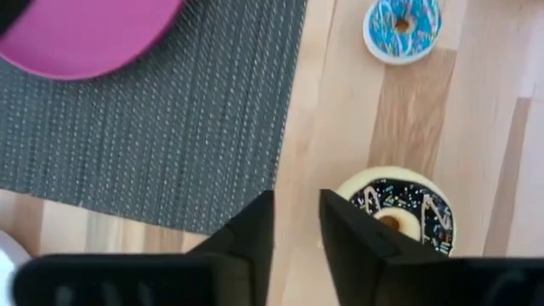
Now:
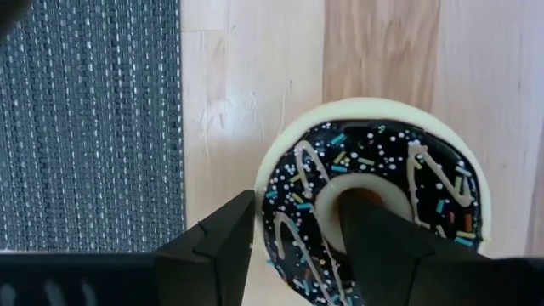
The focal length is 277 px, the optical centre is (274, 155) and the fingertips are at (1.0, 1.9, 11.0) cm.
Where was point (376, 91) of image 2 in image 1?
[400, 161]
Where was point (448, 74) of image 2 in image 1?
[444, 159]
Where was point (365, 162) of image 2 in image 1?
[401, 202]
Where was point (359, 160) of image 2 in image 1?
[399, 200]
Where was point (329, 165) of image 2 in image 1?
[382, 201]
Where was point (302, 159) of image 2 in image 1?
[368, 196]
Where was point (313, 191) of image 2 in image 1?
[371, 214]
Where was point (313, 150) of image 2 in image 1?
[375, 192]
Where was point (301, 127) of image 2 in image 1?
[367, 179]
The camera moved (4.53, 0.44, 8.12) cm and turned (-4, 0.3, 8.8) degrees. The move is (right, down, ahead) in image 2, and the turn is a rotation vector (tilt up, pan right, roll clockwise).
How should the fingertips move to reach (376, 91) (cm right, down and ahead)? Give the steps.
In image 1: (400, 161)
Lens distortion: small
Corrected for the turn = (400, 161) rotated by (4, -0.3, -8.8) degrees = (397, 122)
Disparity in y = 122 - 91 = 31 px
Pixels from centre = 122 - 155 = -33 px
Depth = (focal length * move down - pixels from centre * move ahead) / disparity = (277 * 0.44 - (-33) * 8.12) / 31 = (121.88 - (-267.96)) / 31 = 389.84 / 31 = 12.6 cm
Right of the camera = (x - centre x) * depth / focal length = (376 - 274) * 12.6 / 277 = 4.6 cm
Down from the camera = (y - centre y) * depth / focal length = (91 - 155) * 12.6 / 277 = -2.9 cm
From the fingertips = (right, down, depth) - fingertips = (4.6, -2.9, 12.6) - (1.0, 1.9, 11.0) = (3.6, -4.8, 1.6) cm
Between the fingers? no
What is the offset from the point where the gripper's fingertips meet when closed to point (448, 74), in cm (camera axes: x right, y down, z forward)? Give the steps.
In image 1: (444, 159)
Lens distortion: small
Corrected for the turn = (444, 159) rotated by (4, -0.3, -8.8) degrees = (440, 114)
Disparity in y = 114 - 74 = 40 px
Pixels from centre = 114 - 155 = -41 px
Depth = (focal length * move down - pixels from centre * move ahead) / disparity = (277 * 0.44 - (-41) * 8.12) / 40 = (121.88 - (-332.92)) / 40 = 454.8 / 40 = 11.4 cm
Right of the camera ≈ 7.3 cm
Down from the camera ≈ -3.4 cm
From the fingertips = (right, down, depth) - fingertips = (7.3, -3.4, 11.4) - (1.0, 1.9, 11.0) = (6.3, -5.3, 0.4) cm
Between the fingers? no
